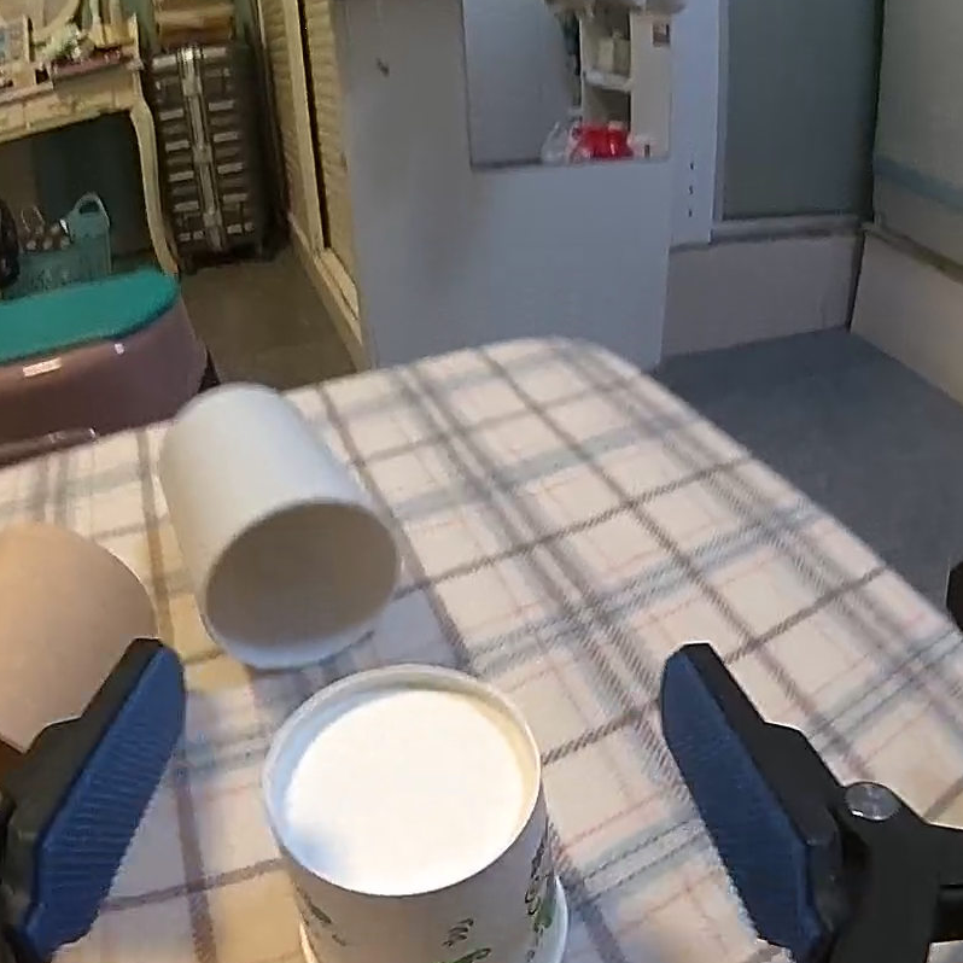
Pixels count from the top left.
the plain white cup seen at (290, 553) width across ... 7cm
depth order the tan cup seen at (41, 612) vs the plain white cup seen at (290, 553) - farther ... The plain white cup
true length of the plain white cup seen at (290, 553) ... 11cm
